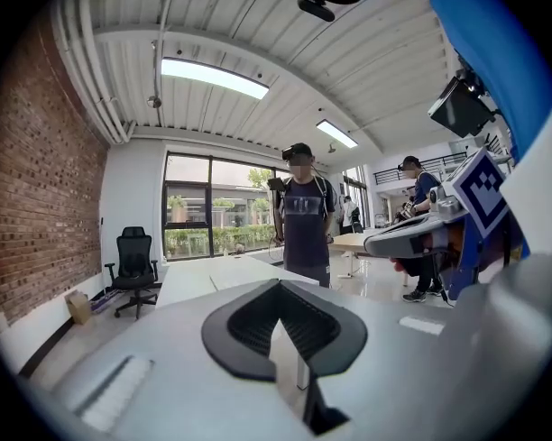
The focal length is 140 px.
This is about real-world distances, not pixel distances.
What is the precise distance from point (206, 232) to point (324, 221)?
96.76 inches

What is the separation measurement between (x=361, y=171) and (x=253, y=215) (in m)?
4.917

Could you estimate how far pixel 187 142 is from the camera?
7.156ft

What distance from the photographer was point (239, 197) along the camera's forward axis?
3.138 meters

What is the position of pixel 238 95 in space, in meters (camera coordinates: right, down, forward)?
(-0.566, -1.863, 1.537)

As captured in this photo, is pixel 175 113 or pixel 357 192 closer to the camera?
pixel 175 113

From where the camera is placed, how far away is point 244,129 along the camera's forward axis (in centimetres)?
239.1

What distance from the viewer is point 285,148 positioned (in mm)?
3243

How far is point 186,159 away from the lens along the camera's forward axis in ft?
8.033

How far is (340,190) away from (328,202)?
4.410 meters

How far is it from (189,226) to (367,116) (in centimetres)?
407.9

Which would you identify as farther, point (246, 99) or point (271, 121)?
point (271, 121)

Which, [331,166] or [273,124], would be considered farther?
[331,166]

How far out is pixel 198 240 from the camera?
2.550m

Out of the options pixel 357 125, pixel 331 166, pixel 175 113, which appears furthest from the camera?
pixel 331 166

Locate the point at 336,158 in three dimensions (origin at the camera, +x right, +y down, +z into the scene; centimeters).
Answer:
(191.8, -195.2, 382.4)

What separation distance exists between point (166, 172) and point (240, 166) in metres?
1.676

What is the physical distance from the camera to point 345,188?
4.821 meters

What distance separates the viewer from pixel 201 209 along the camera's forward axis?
2.605 meters

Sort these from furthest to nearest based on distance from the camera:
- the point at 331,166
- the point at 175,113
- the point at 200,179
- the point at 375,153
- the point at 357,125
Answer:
1. the point at 331,166
2. the point at 375,153
3. the point at 200,179
4. the point at 357,125
5. the point at 175,113

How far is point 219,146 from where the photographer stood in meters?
2.547

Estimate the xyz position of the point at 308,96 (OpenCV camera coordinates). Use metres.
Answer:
(0.509, -1.910, 1.617)

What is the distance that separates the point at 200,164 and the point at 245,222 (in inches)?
65.69
